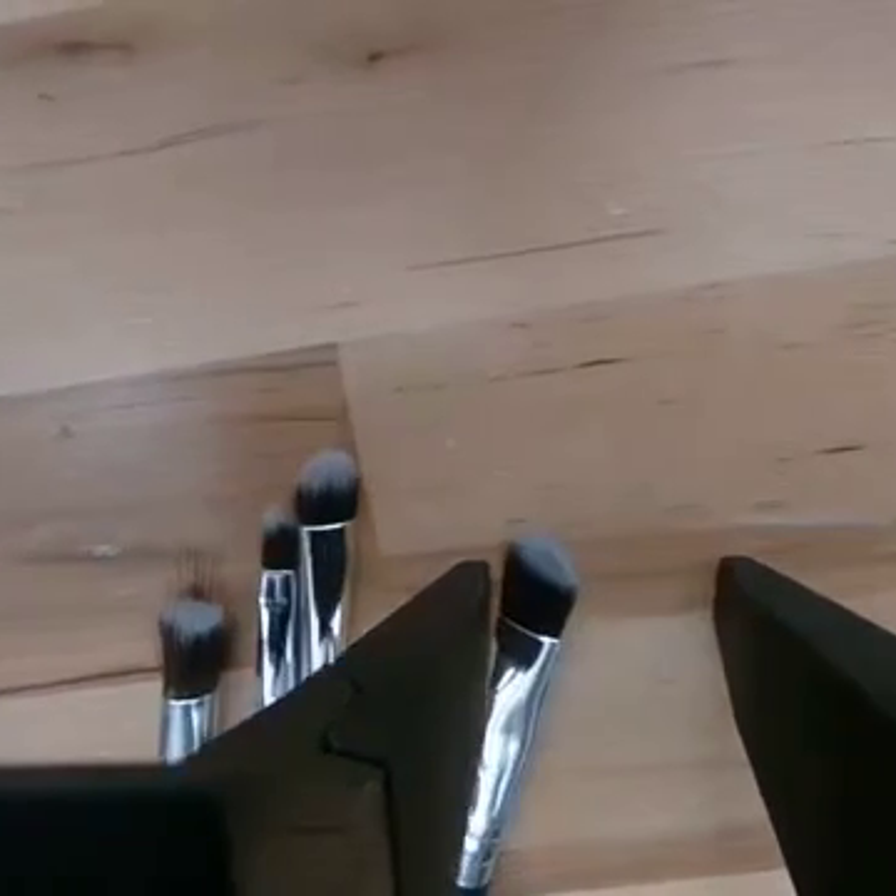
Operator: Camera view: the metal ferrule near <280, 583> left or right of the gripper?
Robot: Left for the metal ferrule near <280, 583>.
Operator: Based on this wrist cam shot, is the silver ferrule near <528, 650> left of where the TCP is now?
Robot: yes
